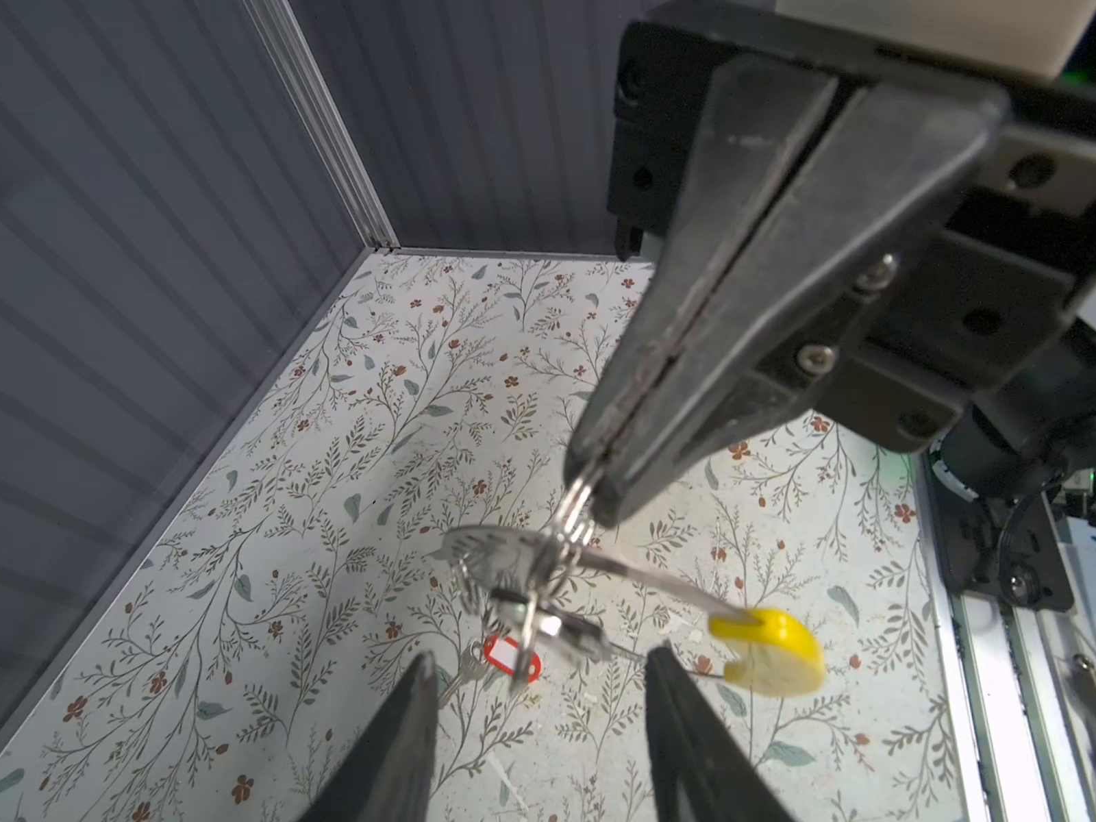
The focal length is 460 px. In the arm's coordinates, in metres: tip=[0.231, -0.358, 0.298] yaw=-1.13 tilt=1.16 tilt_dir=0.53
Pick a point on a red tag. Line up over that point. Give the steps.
Red tag: at (500, 652)
Going straight down, the gripper lands at: (624, 772)
Offset right in the picture ≈ -0.088 m
Offset up in the picture ≈ 0.074 m
Picture right, in the arm's axes = (cos(yaw), sin(yaw)) = (cos(-1.13), sin(-1.13)) = (0.427, -0.904)
Picture up, in the arm's axes = (-sin(yaw), cos(yaw)) = (0.904, 0.427)
Move = offset right × picture right + offset up × picture up = -0.088 × (0.427, -0.904) + 0.074 × (0.904, 0.427) = (0.029, 0.111) m
Target = tip + move = (0.231, -0.358) + (0.029, 0.111) = (0.260, -0.247) m
Length of the move = √(0.029² + 0.111²) = 0.115 m
Lined up already (within 0.02 m)? 0.115 ≥ 0.02, so no
